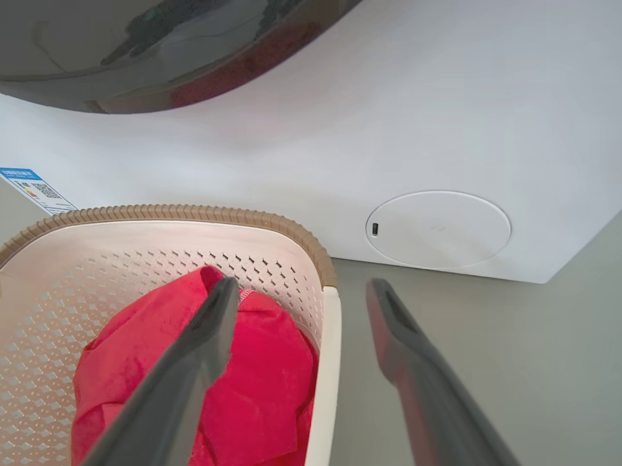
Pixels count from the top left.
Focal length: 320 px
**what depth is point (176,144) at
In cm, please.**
Approximately 28.2 centimeters.

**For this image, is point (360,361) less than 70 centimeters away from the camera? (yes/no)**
yes

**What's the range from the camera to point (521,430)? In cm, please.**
I'd say 26.2 centimeters.

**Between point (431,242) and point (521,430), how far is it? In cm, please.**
Just about 18.3 centimeters.

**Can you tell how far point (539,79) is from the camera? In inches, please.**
The camera is 7.0 inches from point (539,79).

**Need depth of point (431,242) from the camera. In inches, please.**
The camera is 12.8 inches from point (431,242).

